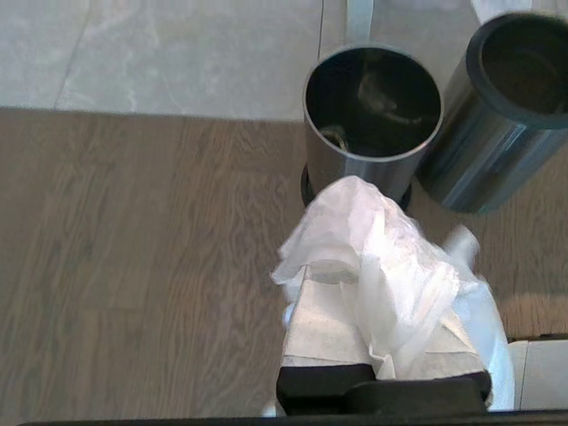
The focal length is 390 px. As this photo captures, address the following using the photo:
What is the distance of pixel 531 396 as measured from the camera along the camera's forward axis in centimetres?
43.4

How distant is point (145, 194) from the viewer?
0.857m

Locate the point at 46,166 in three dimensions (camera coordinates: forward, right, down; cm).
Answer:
(90.6, -52.8, -10.4)

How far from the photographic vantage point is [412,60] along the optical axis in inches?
21.75

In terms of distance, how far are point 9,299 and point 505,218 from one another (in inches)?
40.07

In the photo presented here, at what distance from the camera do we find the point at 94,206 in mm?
858

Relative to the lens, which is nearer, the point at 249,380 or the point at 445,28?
the point at 249,380

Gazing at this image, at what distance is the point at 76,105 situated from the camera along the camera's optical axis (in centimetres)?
96.3

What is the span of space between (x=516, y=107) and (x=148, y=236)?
2.316 feet

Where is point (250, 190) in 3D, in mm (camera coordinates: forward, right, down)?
(839, -71, -49)

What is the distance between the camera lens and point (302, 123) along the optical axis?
88.4 cm

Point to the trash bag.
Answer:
(390,278)

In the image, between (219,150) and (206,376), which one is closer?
(206,376)

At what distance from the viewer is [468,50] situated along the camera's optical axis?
545mm

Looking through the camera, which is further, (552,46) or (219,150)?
(219,150)

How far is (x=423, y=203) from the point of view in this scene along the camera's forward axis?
2.596 feet

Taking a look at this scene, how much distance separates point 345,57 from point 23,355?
0.792 metres

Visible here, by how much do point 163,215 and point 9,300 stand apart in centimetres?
33.3
